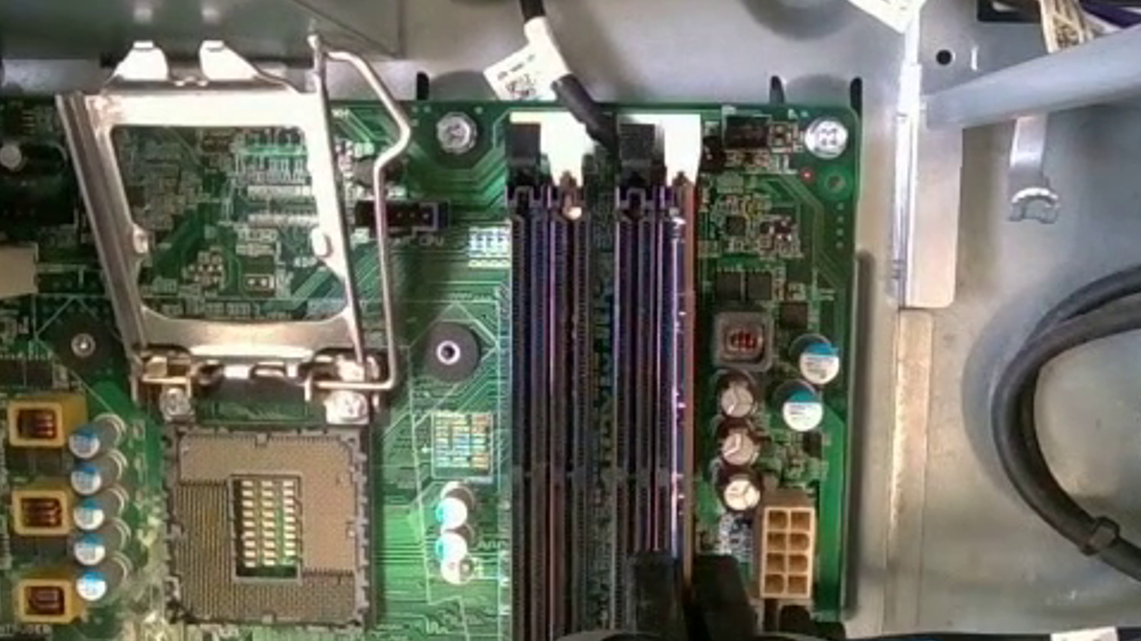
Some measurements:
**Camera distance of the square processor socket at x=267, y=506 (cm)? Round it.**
19 centimetres

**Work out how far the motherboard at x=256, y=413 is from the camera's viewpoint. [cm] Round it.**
19 centimetres

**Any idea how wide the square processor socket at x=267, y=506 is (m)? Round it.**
0.04 metres

